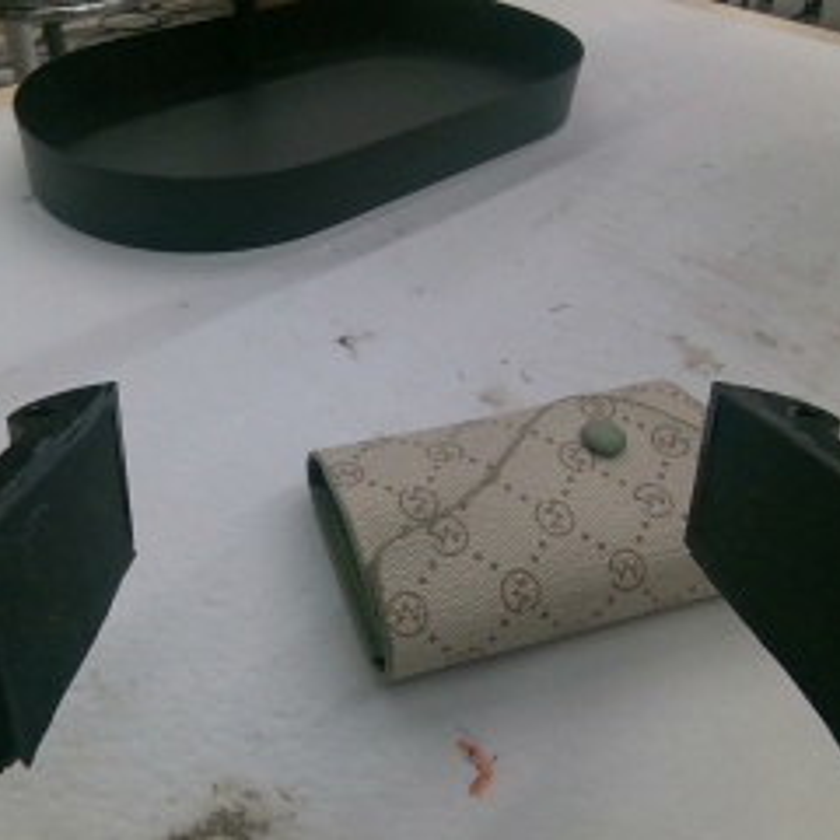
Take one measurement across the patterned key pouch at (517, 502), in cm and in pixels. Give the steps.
Physical span ≈ 5.3 cm
Edge pixels: (500, 419), (547, 638)
Span in pixels = √((547 − 500)² + (638 − 419)²) = 224 px
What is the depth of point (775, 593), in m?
0.088
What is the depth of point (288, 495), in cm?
20.2
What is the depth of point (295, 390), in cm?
23.3
